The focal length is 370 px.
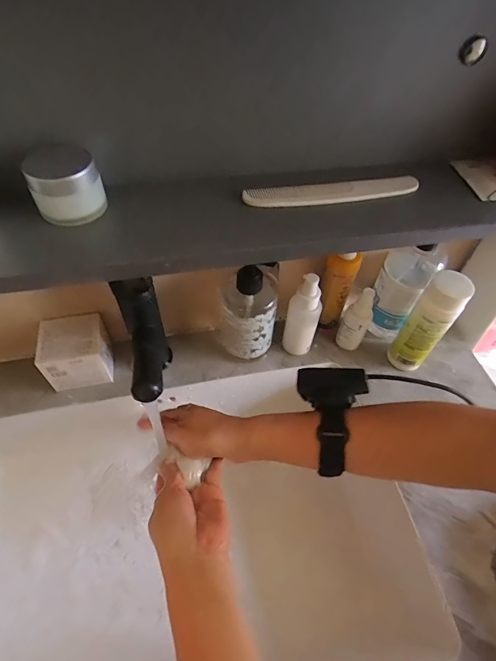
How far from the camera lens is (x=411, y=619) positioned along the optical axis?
391 millimetres

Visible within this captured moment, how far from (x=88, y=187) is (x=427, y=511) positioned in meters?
0.47

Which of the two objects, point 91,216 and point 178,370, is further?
point 178,370

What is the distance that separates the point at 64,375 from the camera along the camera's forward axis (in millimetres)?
451

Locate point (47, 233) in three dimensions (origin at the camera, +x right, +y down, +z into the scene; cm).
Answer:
(-17.1, -8.3, 31.3)

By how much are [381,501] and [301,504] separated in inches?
3.81

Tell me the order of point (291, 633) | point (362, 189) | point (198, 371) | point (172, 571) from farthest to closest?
point (198, 371) > point (291, 633) > point (362, 189) > point (172, 571)

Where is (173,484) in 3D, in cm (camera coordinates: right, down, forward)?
(-7.2, 14.9, 35.6)

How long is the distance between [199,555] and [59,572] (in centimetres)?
27.0

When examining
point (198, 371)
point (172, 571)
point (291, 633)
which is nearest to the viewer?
point (172, 571)

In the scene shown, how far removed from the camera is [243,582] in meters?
0.43

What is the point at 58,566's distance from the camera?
0.46 metres

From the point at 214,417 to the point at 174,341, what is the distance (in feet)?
0.60

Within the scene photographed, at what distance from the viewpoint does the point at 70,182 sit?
269mm

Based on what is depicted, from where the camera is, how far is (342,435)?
337 millimetres

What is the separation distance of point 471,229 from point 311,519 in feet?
1.21

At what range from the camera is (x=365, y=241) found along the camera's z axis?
30.2cm

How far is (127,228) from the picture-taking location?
0.32 meters

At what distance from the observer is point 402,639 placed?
1.260ft

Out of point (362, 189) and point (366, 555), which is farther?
point (366, 555)

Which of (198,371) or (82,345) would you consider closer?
(82,345)

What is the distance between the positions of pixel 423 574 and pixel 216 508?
252mm

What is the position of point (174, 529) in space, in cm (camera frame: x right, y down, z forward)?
(-6.3, 17.2, 31.7)
